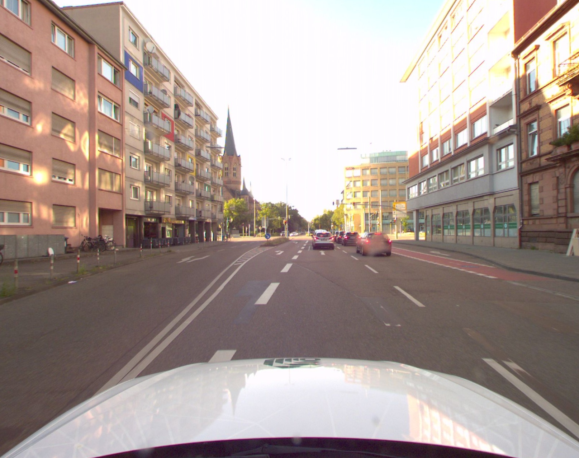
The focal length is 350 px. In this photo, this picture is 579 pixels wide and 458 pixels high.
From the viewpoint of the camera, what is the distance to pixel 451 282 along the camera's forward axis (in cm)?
1001

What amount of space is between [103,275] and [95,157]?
14.8 m

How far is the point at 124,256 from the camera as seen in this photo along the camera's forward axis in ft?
74.9

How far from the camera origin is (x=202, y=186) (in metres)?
51.7

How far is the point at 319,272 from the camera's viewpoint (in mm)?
12228

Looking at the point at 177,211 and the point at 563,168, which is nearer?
the point at 563,168

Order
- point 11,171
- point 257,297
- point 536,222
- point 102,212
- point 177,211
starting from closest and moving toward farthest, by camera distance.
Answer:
point 257,297, point 11,171, point 536,222, point 102,212, point 177,211

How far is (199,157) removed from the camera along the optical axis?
48.4m

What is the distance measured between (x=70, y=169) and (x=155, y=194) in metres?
13.2

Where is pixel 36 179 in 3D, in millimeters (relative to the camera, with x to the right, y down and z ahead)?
(-14906, -2844, 20286)

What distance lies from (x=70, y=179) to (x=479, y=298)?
25.3 metres

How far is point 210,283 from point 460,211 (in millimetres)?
29594

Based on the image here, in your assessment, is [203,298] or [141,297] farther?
[141,297]

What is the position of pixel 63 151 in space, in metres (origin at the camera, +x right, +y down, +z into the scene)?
(-14.84, -4.99, 22.66)

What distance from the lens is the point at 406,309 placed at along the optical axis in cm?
651

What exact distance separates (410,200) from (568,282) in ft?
125

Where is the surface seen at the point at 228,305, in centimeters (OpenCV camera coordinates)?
(-127, 156, 715)

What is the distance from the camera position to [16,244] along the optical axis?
17.6 meters

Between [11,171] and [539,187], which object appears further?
[539,187]

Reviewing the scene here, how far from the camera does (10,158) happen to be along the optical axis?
61.4 feet

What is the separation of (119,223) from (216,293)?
23832 millimetres

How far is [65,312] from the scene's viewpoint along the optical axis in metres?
7.15

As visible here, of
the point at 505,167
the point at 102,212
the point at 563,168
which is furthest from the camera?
the point at 102,212
